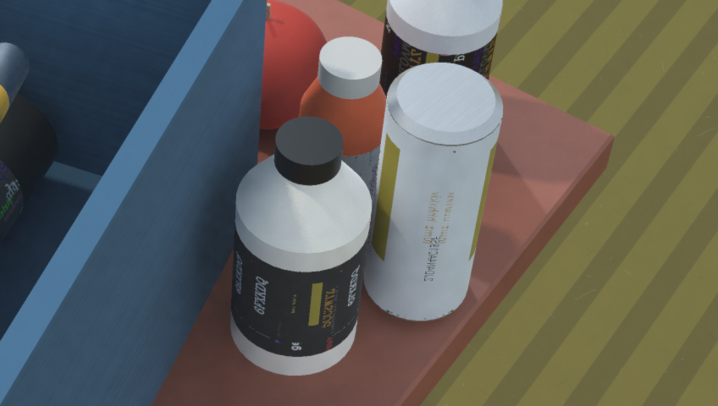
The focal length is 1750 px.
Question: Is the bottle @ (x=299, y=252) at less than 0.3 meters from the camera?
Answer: No

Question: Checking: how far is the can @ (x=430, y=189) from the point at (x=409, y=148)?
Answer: 0.025 meters

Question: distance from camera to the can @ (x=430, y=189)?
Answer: 0.798 meters

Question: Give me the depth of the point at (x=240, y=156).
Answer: 0.850 meters

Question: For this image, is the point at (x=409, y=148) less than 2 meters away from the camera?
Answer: Yes

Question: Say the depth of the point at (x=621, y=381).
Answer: 1.617 meters

